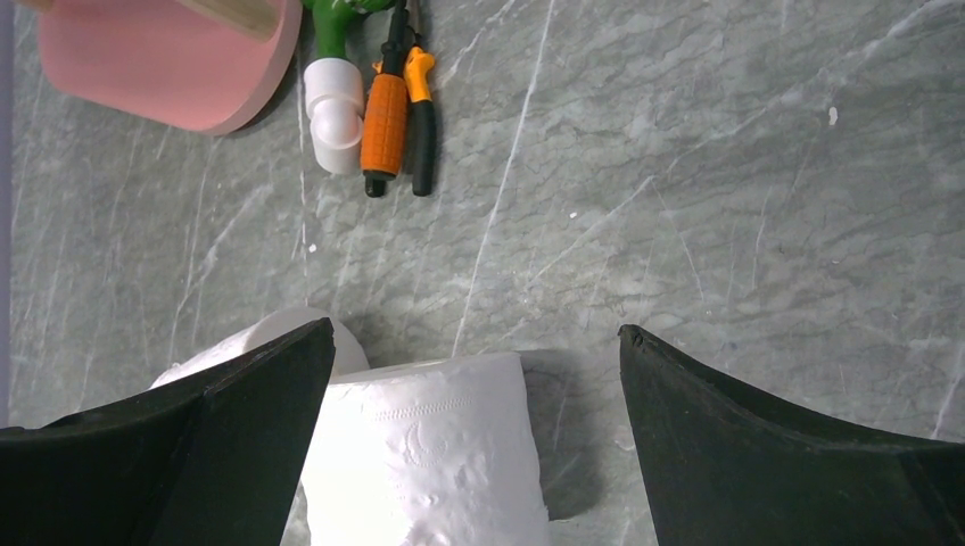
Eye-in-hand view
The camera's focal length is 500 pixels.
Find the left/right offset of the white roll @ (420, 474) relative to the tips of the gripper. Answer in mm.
23 mm left.
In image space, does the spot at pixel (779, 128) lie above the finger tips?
Yes.
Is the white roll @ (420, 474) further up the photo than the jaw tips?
No.
